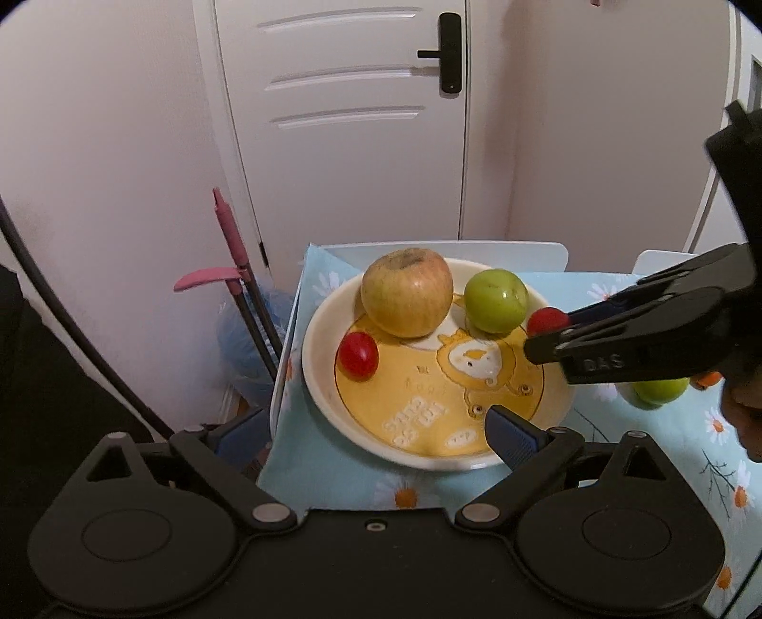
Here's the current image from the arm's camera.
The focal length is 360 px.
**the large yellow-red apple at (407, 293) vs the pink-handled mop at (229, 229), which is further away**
The pink-handled mop.

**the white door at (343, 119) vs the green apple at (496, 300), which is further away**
The white door.

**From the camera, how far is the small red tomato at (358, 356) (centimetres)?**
25.0 centimetres.

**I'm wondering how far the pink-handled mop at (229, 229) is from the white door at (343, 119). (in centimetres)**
79.0 centimetres.

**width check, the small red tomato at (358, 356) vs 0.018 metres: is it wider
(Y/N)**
Y.

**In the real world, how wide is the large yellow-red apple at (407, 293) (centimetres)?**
7.0 centimetres.

